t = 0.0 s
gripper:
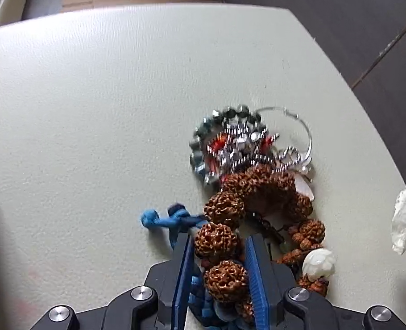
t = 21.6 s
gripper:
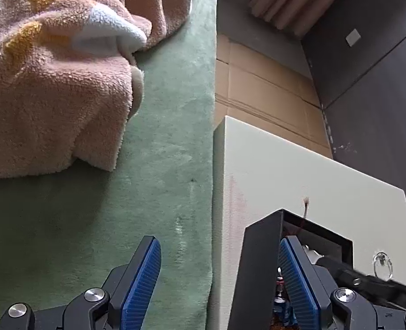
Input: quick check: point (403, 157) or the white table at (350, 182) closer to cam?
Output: the white table at (350, 182)
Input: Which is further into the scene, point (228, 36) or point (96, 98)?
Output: point (228, 36)
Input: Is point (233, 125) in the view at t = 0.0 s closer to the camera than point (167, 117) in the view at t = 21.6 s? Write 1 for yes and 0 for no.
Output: 1
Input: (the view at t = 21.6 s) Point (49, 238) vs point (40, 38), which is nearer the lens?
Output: point (40, 38)
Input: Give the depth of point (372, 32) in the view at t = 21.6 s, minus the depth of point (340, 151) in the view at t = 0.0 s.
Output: 34.2 in
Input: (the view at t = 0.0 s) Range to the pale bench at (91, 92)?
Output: 6.9 in
